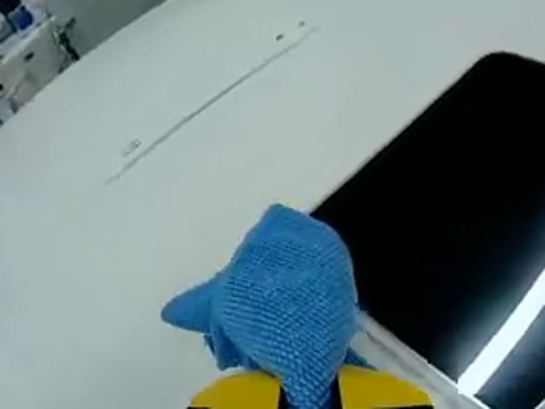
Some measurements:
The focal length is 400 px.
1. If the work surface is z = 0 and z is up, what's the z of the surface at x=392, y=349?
Roughly 0.0 inches
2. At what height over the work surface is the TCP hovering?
Roughly 2.3 inches
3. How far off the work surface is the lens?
Roughly 6.9 inches
